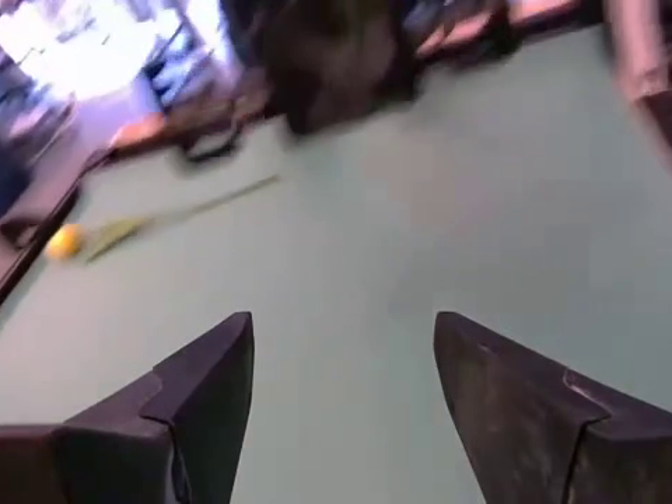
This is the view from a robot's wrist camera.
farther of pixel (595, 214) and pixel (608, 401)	pixel (595, 214)
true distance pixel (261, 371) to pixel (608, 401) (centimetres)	31
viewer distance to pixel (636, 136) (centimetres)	39
